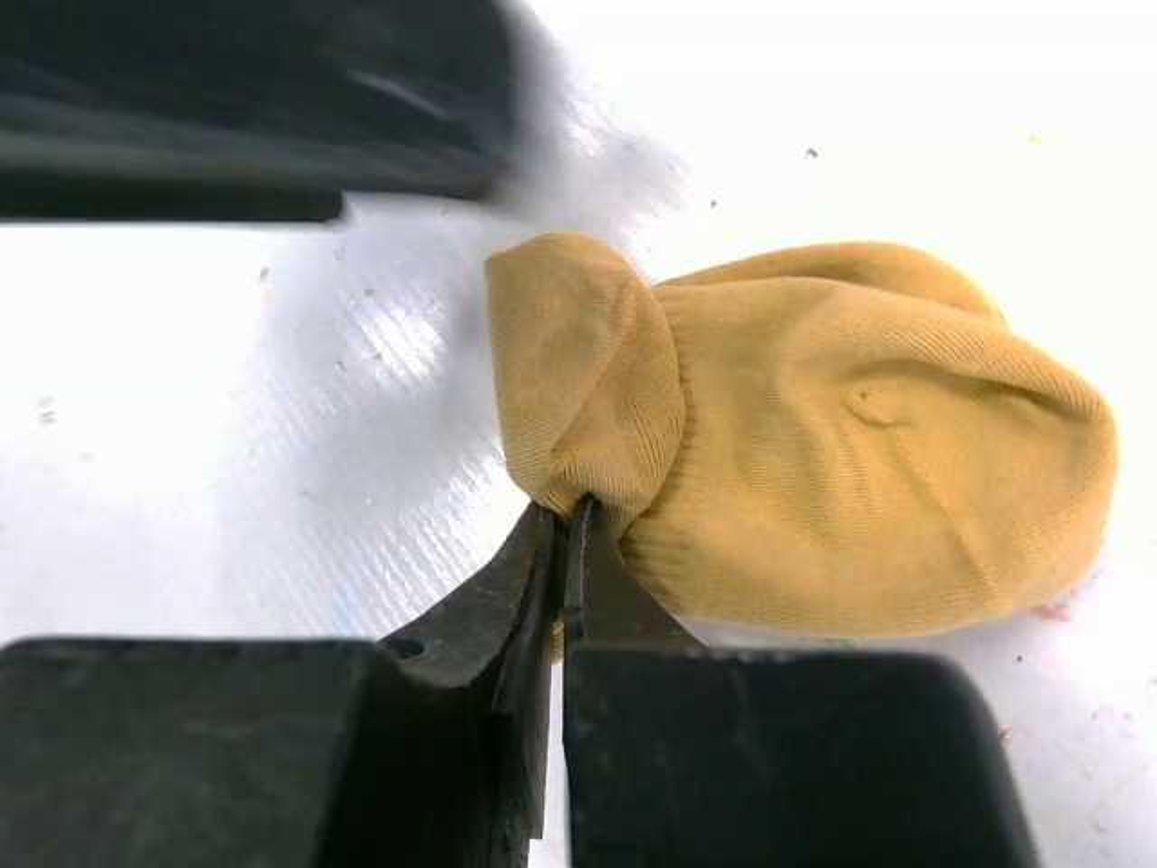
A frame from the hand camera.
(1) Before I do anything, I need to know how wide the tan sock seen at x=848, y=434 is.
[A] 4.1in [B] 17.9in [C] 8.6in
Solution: A
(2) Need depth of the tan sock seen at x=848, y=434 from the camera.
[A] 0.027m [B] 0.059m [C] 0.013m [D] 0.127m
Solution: D
